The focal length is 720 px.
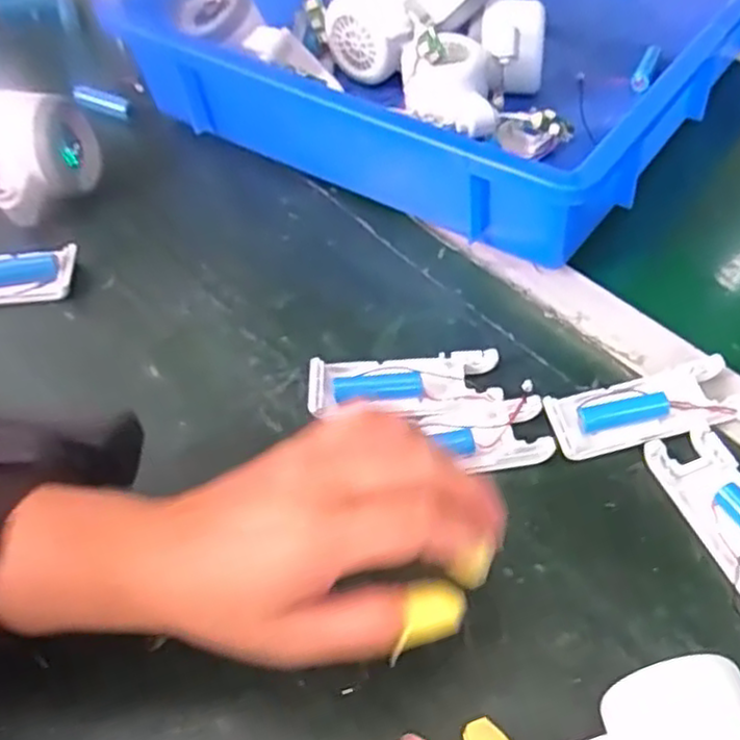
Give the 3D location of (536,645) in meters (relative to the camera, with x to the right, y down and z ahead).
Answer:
(0.077, 0.128, 0.308)

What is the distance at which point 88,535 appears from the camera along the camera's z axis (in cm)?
28.2

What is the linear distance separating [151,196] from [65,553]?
1.093 feet

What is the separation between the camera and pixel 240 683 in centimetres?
31.3

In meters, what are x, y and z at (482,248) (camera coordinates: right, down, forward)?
(0.076, -0.074, 0.481)

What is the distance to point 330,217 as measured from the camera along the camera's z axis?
1.711ft

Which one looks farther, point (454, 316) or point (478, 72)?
point (478, 72)

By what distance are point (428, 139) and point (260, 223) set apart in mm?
135

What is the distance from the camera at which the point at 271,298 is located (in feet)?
1.57

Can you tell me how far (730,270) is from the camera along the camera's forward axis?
2.125 ft

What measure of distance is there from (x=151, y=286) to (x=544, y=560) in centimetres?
30.3

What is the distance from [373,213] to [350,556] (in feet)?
1.02

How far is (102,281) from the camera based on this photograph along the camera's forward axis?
50.8cm

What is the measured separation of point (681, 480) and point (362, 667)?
0.19m

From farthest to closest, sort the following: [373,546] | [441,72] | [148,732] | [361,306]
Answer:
[441,72]
[361,306]
[148,732]
[373,546]

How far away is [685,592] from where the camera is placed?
1.030 feet

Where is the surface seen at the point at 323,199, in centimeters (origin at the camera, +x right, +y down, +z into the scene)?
(-2.5, -10.8, 52.9)

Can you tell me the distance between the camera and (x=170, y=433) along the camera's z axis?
42.3 cm

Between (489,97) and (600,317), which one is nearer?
(600,317)

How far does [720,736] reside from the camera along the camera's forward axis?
0.23 meters

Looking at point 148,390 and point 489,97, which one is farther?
point 489,97

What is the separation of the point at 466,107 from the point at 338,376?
218mm

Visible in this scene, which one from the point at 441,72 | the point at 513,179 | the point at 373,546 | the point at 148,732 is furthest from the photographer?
the point at 441,72
